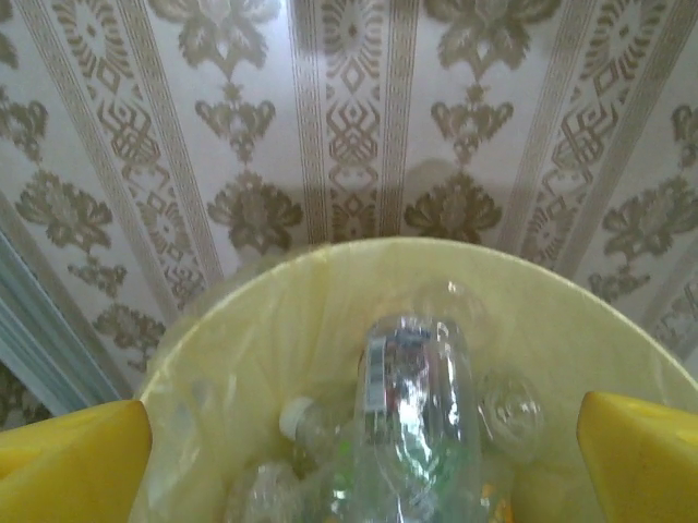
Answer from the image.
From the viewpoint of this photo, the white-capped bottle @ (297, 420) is 31.3 cm away.
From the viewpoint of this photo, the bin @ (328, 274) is 27.2 cm away.
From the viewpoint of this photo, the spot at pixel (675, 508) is 6.6 cm away.
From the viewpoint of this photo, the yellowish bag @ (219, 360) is 23.6 cm away.
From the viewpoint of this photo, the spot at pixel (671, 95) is 23.9 cm away.
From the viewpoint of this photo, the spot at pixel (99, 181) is 29.1 cm away.
